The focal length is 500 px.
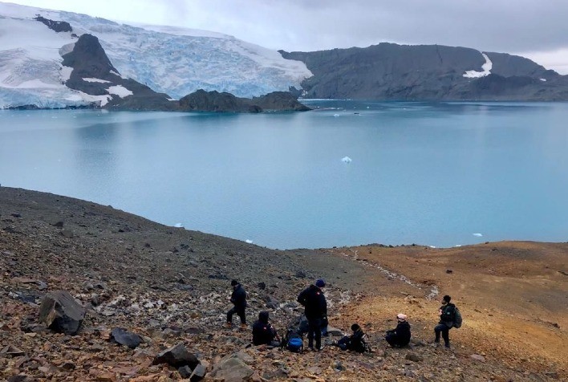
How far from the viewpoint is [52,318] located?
7336mm

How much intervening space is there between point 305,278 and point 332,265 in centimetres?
318

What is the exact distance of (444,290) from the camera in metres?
16.4

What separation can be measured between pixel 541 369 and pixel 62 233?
1233 centimetres

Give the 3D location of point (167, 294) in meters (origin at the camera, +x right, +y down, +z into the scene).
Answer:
(-2.62, 2.34, 11.17)

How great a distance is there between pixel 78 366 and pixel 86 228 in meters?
11.2

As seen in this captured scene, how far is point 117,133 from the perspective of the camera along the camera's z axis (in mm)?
79250

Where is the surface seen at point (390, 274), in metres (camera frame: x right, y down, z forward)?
(3.89, 3.04, 18.17)

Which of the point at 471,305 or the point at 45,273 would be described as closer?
the point at 45,273

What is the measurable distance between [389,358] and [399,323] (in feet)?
3.26

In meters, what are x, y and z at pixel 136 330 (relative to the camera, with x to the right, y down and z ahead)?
(-2.50, 2.37, 8.45)

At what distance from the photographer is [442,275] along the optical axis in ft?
59.6

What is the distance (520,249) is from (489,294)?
684cm

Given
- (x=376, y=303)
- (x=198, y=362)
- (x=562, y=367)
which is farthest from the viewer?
(x=376, y=303)

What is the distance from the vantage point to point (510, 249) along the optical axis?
21.8m

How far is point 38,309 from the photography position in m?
8.00

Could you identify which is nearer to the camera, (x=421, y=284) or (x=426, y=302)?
(x=426, y=302)

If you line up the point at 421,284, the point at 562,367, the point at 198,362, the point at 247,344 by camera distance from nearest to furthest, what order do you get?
the point at 198,362 < the point at 247,344 < the point at 562,367 < the point at 421,284

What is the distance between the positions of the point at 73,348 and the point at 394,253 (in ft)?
55.8

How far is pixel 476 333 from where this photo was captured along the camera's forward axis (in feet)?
35.4

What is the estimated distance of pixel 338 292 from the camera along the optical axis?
1461 cm

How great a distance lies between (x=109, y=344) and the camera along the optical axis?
285 inches

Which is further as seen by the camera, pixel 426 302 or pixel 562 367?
pixel 426 302
